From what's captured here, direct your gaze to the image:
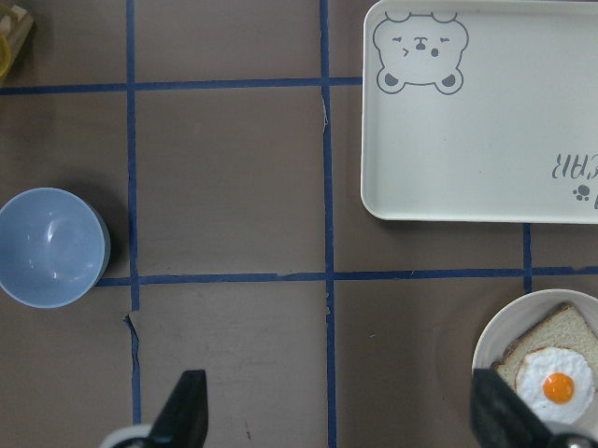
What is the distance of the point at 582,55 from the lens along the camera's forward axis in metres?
0.521

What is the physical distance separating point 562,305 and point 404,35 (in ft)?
1.230

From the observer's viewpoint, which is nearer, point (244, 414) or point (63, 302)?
point (63, 302)

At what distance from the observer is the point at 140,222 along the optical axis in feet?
1.747

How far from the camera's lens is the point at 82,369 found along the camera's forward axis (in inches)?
20.97

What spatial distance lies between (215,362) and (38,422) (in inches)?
9.14

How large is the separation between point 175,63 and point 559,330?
560 millimetres

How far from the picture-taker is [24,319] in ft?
1.751

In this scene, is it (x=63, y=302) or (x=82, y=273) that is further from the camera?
(x=82, y=273)

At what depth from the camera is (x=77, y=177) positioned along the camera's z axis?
53.4 cm

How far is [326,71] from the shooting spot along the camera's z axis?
0.529 m

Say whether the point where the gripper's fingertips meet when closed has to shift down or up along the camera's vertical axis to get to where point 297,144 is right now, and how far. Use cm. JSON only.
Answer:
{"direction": "up", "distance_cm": 15.7}

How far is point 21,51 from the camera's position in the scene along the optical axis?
1.755 ft

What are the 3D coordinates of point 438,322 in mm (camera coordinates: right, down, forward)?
(167, 118, 527)

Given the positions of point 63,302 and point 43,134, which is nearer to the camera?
point 63,302

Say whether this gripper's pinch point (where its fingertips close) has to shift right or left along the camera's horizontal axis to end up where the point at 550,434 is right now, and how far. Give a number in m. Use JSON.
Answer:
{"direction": "right", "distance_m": 0.051}

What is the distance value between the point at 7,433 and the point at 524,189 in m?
0.703

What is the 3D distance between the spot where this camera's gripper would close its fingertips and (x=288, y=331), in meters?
0.377

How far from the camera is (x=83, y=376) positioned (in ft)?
1.748

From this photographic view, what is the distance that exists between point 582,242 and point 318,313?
13.08 inches

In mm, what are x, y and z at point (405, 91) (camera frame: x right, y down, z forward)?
(126, -164, 525)

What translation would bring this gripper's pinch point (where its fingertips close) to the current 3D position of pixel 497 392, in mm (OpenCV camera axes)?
(45, -9, -33)

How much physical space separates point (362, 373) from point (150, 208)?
32.8cm

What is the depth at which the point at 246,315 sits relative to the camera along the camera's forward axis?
0.530 metres

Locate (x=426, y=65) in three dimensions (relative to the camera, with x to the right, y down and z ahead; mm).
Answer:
(151, -194, 525)
